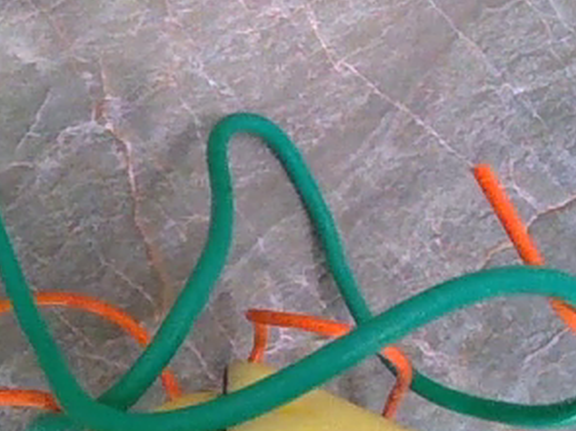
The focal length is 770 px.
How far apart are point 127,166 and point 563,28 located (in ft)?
0.272

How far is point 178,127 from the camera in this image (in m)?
0.124

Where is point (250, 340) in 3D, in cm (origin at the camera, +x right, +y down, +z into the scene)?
(-0.6, 2.1, 13.1)

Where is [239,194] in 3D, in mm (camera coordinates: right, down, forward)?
(-8, -4, 128)

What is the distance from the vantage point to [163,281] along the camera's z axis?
0.413ft

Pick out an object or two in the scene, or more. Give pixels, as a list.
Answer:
- green cable (274, 221)
- orange cable (73, 301)

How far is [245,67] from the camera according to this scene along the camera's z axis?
0.126m

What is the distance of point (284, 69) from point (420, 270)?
43mm

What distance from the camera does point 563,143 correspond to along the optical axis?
0.144 meters

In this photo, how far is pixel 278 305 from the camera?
13.2 centimetres

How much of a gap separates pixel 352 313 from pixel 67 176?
0.053 metres

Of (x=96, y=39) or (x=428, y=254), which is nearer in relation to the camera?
(x=96, y=39)

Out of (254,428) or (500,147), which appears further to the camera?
(500,147)

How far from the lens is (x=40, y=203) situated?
0.119 metres

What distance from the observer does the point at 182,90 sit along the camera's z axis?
0.123 metres

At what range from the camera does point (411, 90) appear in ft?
0.441

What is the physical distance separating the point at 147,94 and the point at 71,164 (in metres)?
0.017

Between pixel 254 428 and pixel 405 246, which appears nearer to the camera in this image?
pixel 254 428
